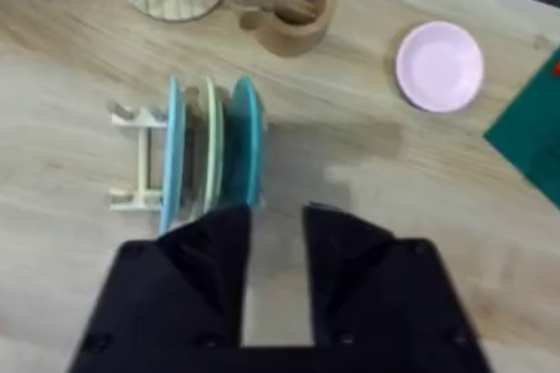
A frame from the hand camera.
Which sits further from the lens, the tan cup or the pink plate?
The pink plate.

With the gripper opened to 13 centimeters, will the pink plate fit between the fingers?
Yes.

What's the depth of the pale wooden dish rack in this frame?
37.4 centimeters.

